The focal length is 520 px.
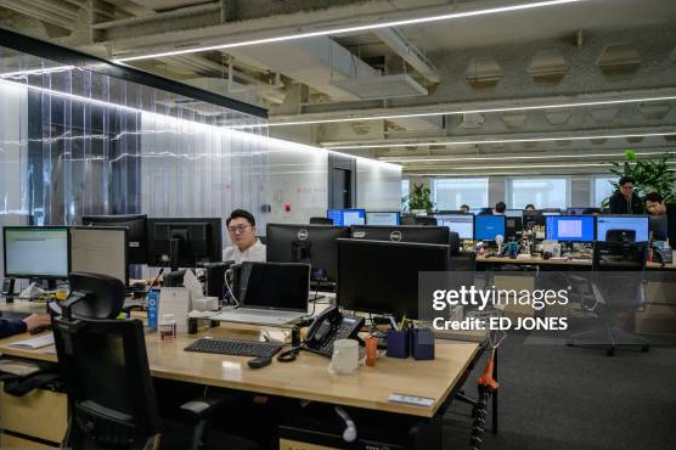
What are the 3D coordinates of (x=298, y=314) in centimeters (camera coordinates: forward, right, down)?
(267, -20, 46)

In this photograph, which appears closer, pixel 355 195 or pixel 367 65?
pixel 367 65

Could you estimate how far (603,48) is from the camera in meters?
6.17

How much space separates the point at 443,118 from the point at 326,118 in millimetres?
2883

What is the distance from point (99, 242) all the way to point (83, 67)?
277 centimetres

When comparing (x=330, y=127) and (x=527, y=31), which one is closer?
(x=527, y=31)

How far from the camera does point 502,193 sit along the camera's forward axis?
19811 millimetres

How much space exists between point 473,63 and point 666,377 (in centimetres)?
528

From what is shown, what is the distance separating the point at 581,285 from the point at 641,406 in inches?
89.3

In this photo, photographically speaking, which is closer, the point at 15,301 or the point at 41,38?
the point at 15,301

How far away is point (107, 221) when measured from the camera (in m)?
3.79

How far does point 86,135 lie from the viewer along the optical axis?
17.2ft

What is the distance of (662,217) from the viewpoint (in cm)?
584

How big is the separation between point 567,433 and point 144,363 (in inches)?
102

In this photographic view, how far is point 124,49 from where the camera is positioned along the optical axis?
4.97 metres

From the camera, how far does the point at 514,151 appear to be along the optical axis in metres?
12.8

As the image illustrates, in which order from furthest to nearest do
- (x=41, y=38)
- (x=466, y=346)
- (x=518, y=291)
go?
(x=518, y=291) > (x=41, y=38) > (x=466, y=346)

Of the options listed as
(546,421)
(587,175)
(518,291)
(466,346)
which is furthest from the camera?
(587,175)

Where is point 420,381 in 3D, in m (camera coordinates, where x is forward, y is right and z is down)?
(1.91, 0.30, 0.58)

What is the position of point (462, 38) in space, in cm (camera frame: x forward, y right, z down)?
(657, 159, -238)

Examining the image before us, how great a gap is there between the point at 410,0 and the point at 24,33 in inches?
129

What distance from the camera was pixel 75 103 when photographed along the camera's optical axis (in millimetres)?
5061

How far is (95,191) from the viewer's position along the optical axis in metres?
5.37
